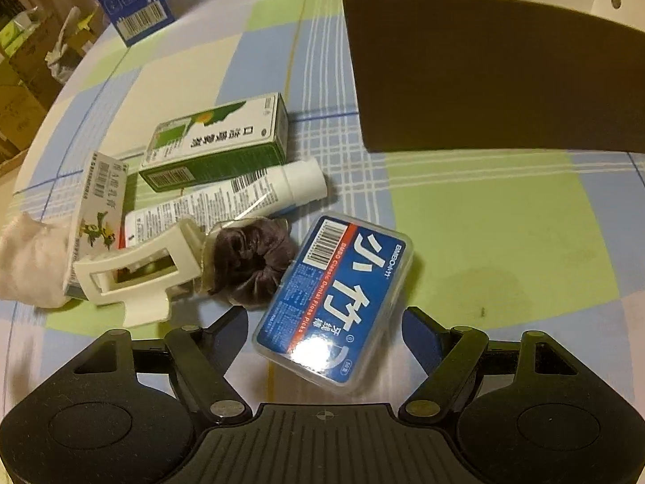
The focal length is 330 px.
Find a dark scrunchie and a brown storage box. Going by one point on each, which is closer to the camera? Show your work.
Dark scrunchie: pixel (250, 263), depth ≈ 17.8 cm
Brown storage box: pixel (504, 76), depth ≈ 15.2 cm
Compare the depths: 15.2 < 17.8
Closer to the camera: brown storage box
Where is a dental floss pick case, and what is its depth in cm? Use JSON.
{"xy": [337, 303], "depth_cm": 15.0}
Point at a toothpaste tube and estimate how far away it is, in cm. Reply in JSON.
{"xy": [237, 197], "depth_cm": 19.9}
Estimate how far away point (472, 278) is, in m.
0.174
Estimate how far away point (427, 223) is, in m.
0.195
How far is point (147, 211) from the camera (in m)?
0.202
